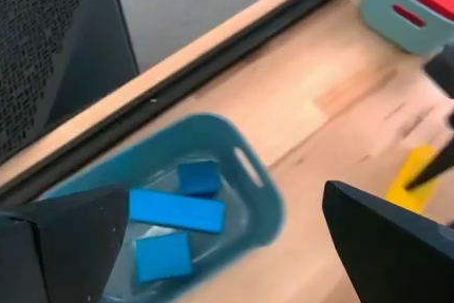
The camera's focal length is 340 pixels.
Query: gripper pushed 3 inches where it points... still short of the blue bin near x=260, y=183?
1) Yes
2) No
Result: 1)
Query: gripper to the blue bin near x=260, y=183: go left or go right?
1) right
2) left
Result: 1)
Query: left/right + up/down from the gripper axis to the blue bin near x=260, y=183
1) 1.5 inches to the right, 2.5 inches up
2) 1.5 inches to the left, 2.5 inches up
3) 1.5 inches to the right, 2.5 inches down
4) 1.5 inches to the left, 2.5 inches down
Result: 3)
